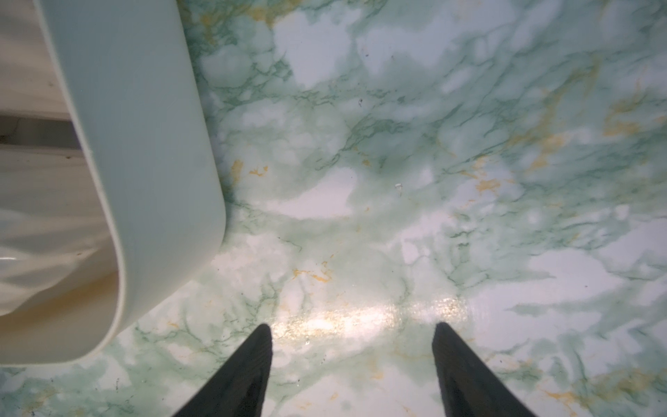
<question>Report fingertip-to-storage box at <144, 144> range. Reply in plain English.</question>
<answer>The fingertips are 4.5 inches from the storage box at <144, 144>.</answer>
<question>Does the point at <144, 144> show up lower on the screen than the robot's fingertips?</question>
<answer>No.</answer>
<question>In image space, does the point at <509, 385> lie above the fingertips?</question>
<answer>No.</answer>
